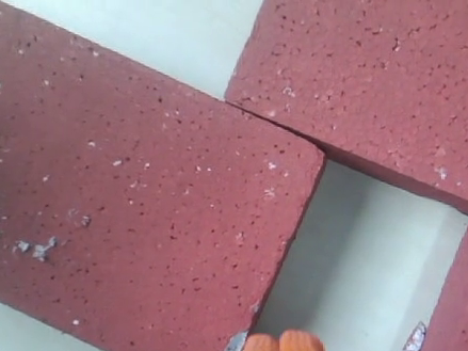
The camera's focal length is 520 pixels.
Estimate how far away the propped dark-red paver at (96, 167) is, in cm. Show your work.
Physical span ≈ 11.8 cm
Edges: (30, 314), (142, 66)
Span in the image = √((142 − 30)² + (314 − 66)²) = 272 px
Distance from the camera = focal length × physical span / span in the image = 520 × 11.8 / 272 = 22.6 cm
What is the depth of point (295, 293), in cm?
27.1
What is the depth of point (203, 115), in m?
0.226
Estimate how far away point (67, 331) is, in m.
0.231
